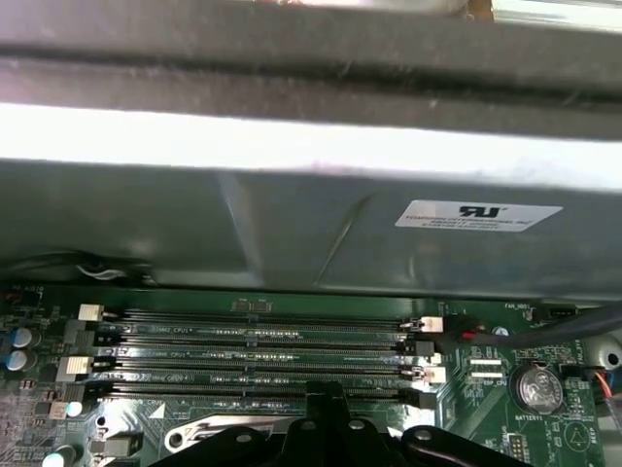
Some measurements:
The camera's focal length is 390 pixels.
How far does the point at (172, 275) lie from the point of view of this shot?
The camera is 6.5 inches from the point at (172, 275).
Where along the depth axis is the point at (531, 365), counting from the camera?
Close to 6.9 inches.
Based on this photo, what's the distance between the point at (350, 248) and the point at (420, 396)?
It's about 3.2 inches.
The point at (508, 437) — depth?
Looks like 6.7 inches.
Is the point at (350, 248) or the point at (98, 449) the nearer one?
It's the point at (350, 248).
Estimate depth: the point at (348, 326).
The depth is 7.0 inches.
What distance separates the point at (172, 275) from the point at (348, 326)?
Best guess: 3.2 inches.
